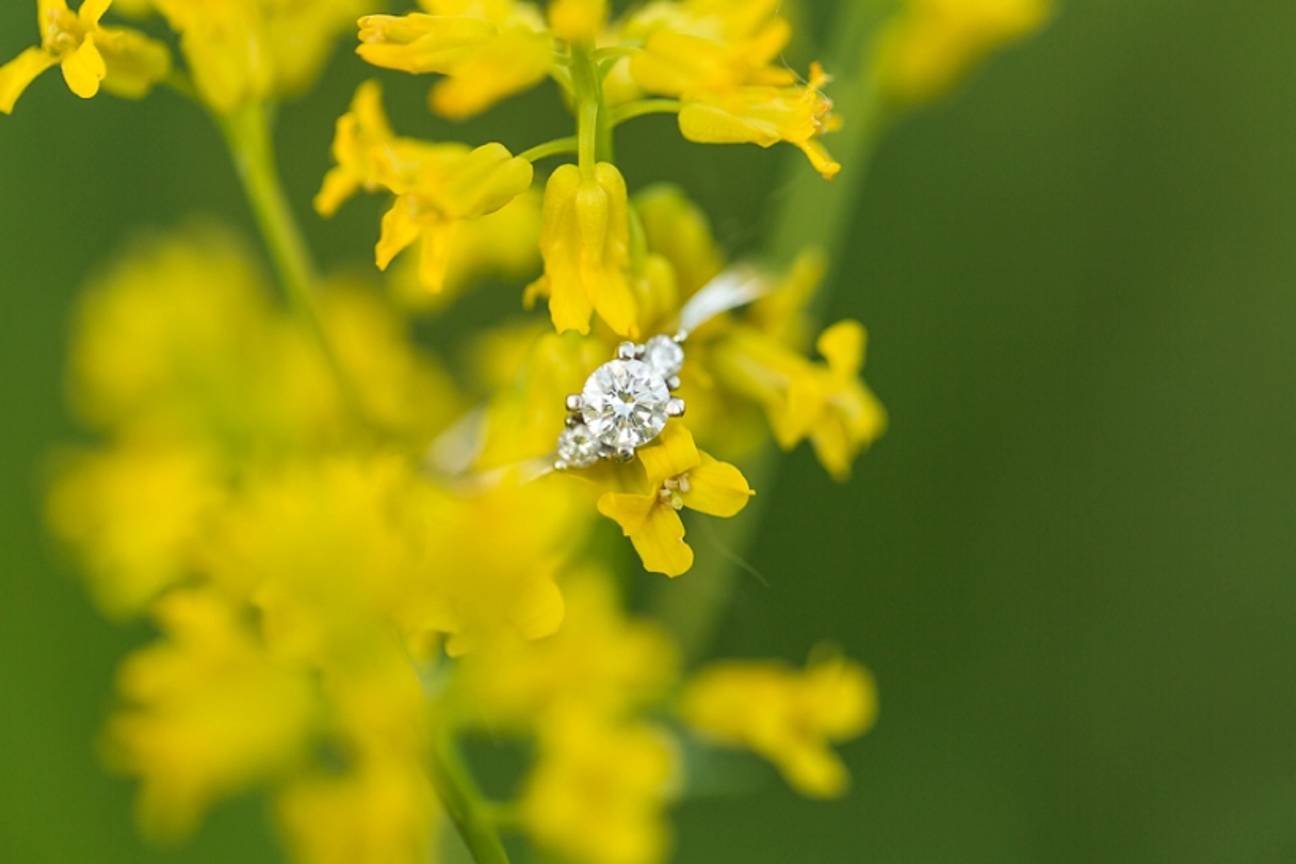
What gripper opening do I need for the yellow flower bud at (786, 714) (meters)?
Answer: Probably around 0.010m.
How much jaw opening does the green stem at (280, 226) require (meters)?
Answer: Approximately 0.003m.
How long is it, the yellow flower bud at (786, 714) (meters)?
Answer: 0.015m.
Teleop here, how wide is the prong setting so I can set the jaws (meters)?
Answer: Approximately 0.006m.
length the prong setting please
Answer in meters.
Answer: It measures roughly 0.012m.
